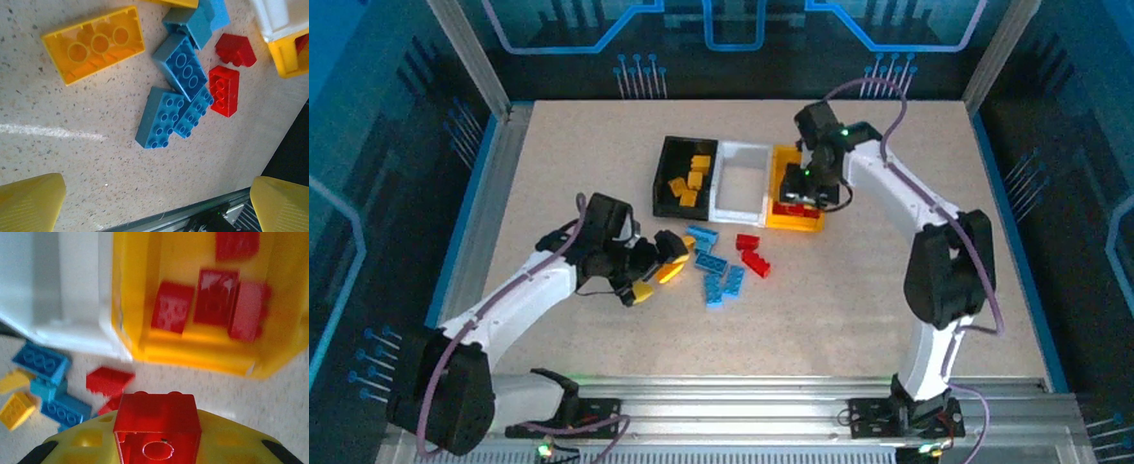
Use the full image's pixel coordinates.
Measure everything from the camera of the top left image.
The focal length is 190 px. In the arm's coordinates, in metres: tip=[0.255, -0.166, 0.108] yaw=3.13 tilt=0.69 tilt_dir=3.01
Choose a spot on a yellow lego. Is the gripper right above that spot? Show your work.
Yellow lego: at (94, 43)
Spot straight below the gripper: (84, 109)
Error right in the picture ≈ 0.010 m
Error up in the picture ≈ 0.055 m
Picture right, in the arm's axes = (cos(yaw), sin(yaw)) = (cos(3.13), sin(3.13)) = (-1.000, 0.012)
Picture up, in the arm's axes = (-sin(yaw), cos(yaw)) = (-0.012, -1.000)
Move = error right × picture right + error up × picture up = 0.010 × (-1.000, 0.012) + 0.055 × (-0.012, -1.000) = (-0.011, -0.055) m
New position = tip + move = (0.255, -0.166) + (-0.011, -0.055) = (0.244, -0.221) m
Distance to move = √((-0.011)² + (-0.055)²) = 0.056 m
Lined up (within 0.02 m)? 0.056 ≥ 0.02, so no
